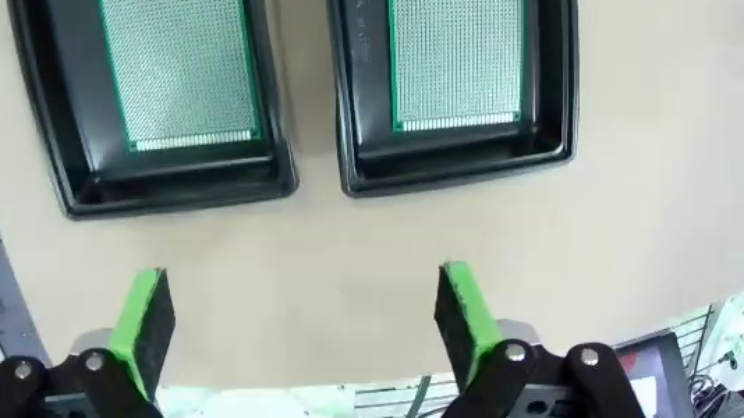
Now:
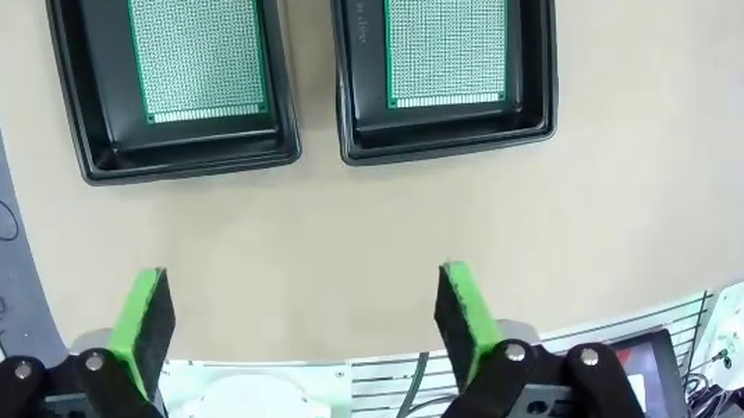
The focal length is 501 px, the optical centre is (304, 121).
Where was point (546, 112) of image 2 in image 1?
[565, 134]
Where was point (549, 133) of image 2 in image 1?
[567, 157]
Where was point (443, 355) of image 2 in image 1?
[445, 369]
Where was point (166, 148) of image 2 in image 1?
[151, 178]
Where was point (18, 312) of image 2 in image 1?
[16, 314]
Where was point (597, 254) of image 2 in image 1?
[610, 273]
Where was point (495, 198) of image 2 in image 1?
[507, 222]
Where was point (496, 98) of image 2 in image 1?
[511, 118]
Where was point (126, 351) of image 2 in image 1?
on the gripper
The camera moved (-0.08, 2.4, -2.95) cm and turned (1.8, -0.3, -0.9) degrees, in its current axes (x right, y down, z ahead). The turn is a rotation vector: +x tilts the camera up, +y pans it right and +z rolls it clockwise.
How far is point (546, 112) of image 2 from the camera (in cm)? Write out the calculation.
In image 1: (565, 134)
Lens distortion: too large to triangulate
Estimated depth: about 29.1 cm
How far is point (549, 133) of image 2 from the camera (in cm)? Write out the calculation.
In image 1: (567, 157)
Lens distortion: too large to triangulate
Estimated depth: about 29.1 cm
